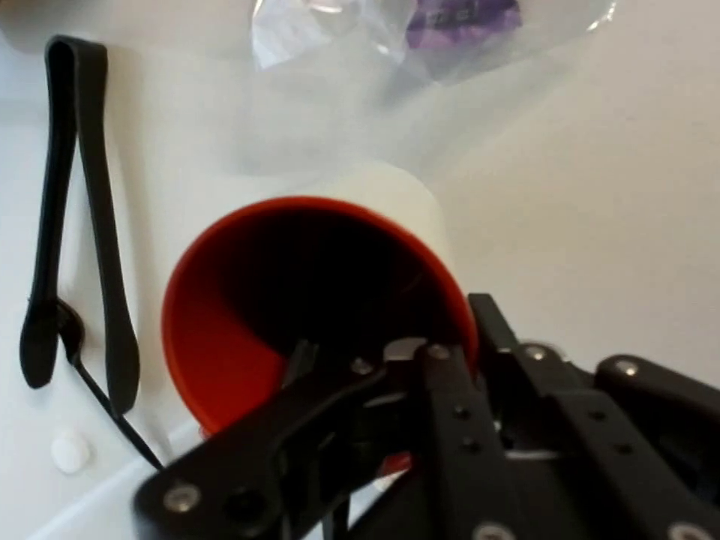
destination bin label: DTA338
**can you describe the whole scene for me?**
a cup with a red interior and a pale outside sits in the middle of a white surface, with a black mechanical gripper reaching over it from the bottom right. black tongs and a thin dark utensil lie on the left, near a small round white thing. at the top there's some clear plastic packaging with a purple piece in it.

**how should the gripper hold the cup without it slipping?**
grip it firmly by the wall, with one finger inside the rim and one outside, without squeezing too hard.

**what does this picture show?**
a black robotic gripper is at a cup with a red inside, on a white surface with black tongs and some clear plastic nearby.

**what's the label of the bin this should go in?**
it should go in the bin labeled DTA338.

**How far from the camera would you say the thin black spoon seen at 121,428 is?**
0.360 m, roughly.

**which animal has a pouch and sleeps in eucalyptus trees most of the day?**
the koala

